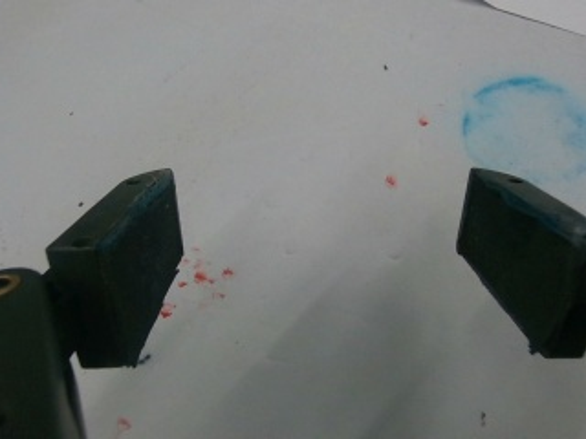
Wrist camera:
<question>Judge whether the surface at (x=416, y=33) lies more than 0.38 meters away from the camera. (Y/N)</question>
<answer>N</answer>
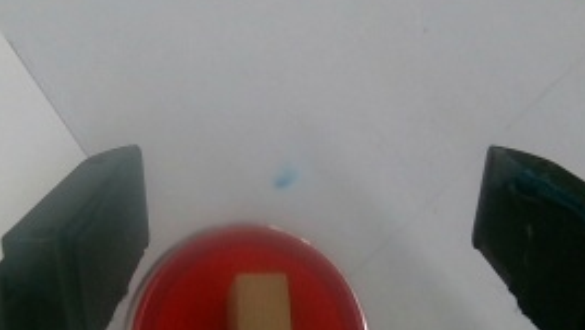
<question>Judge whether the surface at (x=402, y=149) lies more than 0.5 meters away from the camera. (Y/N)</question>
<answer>N</answer>
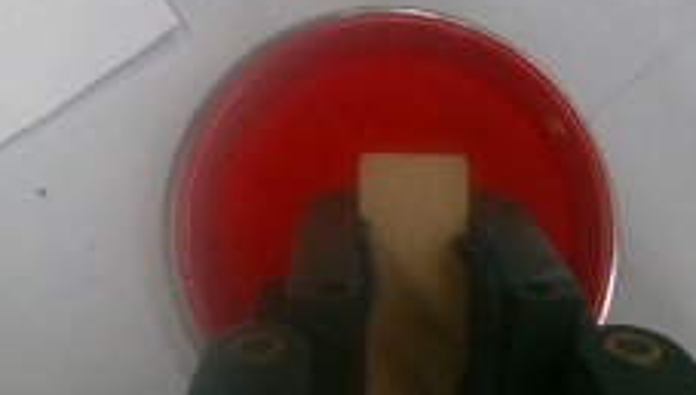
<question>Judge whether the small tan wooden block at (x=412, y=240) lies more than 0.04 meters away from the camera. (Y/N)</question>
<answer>Y</answer>
